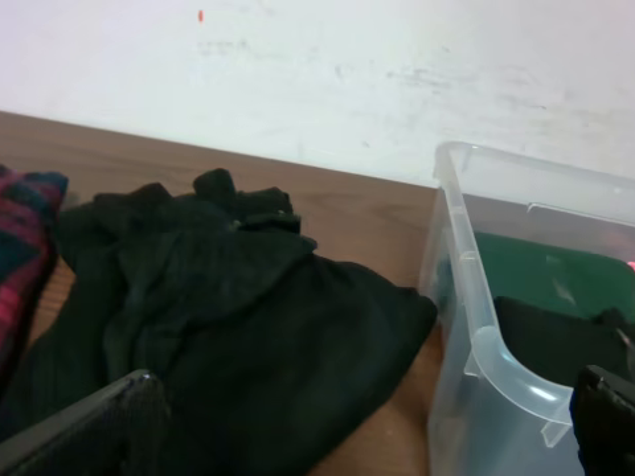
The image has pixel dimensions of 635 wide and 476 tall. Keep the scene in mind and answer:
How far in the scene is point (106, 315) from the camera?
27.3cm

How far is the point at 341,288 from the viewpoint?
0.30 m

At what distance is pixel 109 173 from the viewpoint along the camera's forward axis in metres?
0.52

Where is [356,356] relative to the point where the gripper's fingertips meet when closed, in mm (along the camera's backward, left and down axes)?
(-171, -16, 40)

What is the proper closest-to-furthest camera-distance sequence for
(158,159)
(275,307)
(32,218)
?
(275,307) < (32,218) < (158,159)

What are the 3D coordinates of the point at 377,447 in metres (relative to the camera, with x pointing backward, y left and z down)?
(-0.262, -0.038, 0.130)

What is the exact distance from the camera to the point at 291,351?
0.860 ft

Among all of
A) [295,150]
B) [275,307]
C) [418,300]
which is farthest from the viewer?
[295,150]

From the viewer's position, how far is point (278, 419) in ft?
0.76

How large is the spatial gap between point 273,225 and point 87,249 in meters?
0.14

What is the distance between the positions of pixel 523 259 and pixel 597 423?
28.4 cm

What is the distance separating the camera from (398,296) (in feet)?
0.99

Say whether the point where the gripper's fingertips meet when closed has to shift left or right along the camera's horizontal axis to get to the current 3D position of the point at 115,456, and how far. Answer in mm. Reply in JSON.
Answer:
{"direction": "left", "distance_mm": 47}

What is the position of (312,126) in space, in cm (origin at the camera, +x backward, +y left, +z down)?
(-58.7, 0.5, -15.2)

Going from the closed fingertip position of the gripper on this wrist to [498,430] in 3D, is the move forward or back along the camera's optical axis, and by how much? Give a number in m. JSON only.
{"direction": "forward", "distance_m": 0.079}

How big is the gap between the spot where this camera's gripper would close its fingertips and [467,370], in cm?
9.8

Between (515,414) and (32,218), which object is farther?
(32,218)

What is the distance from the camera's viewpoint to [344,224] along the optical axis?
494mm

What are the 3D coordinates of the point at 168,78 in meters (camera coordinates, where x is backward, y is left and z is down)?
(-0.577, 0.192, -0.207)

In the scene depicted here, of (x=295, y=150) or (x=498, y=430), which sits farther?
(x=295, y=150)

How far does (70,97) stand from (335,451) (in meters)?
0.58

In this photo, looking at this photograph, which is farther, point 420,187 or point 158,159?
point 420,187

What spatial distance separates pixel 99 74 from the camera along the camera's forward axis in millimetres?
585

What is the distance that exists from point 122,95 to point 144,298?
425 mm

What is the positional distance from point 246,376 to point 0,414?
4.92 inches

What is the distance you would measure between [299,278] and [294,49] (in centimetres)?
35.6

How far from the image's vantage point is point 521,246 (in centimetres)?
35.7
